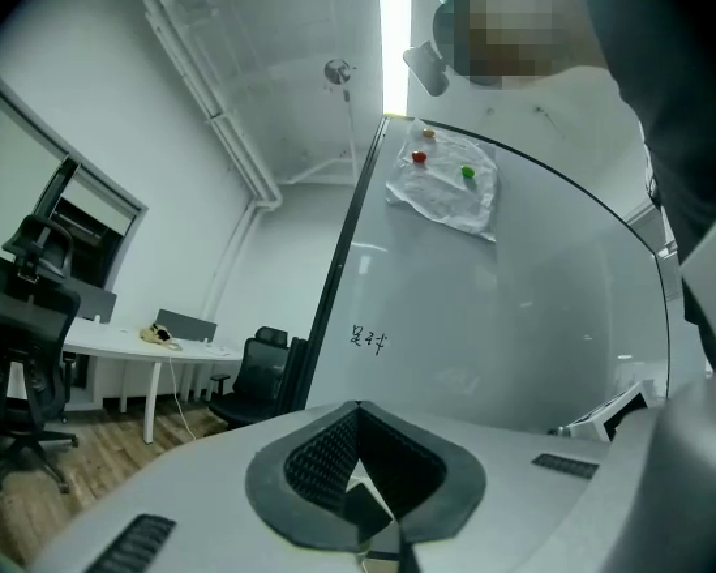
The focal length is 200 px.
pixel (208, 192) observed depth ... 1.78 m
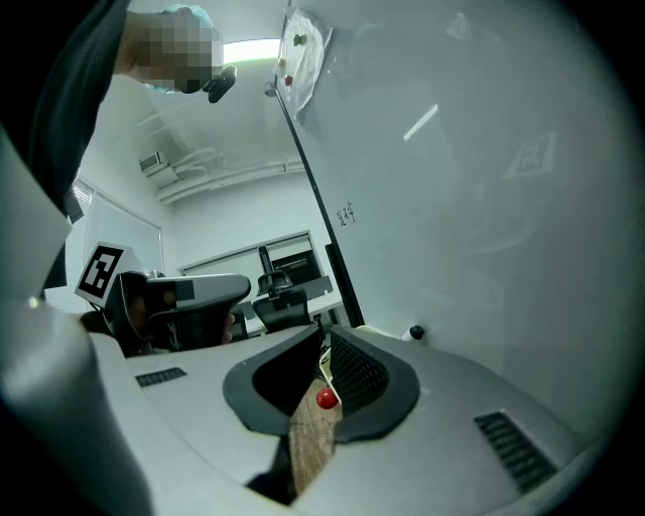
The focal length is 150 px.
pixel (280, 292) observed depth ... 1.29 m
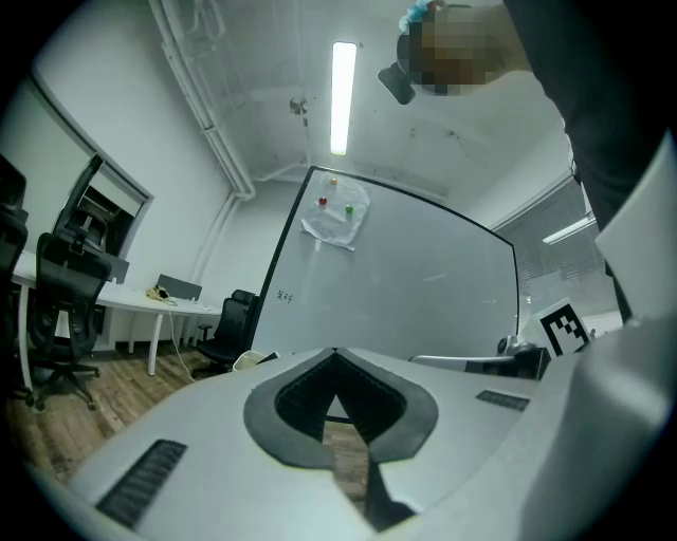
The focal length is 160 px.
pixel (456, 144) observed depth ... 1.50 m
